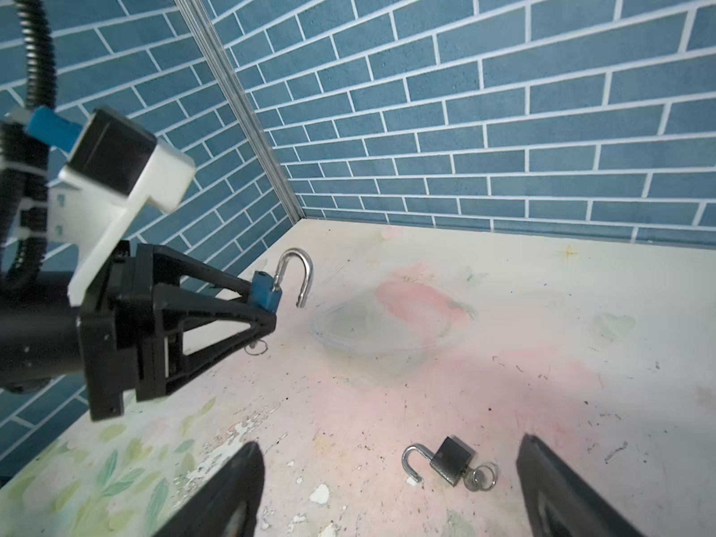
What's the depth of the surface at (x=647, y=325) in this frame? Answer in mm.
315 mm
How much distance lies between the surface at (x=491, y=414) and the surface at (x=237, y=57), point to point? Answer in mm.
799 mm
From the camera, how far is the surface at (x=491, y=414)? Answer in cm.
31.0 cm
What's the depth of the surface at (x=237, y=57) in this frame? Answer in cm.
69.9 cm
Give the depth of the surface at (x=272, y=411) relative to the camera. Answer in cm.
41.8 cm
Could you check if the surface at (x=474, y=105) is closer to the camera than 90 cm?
yes
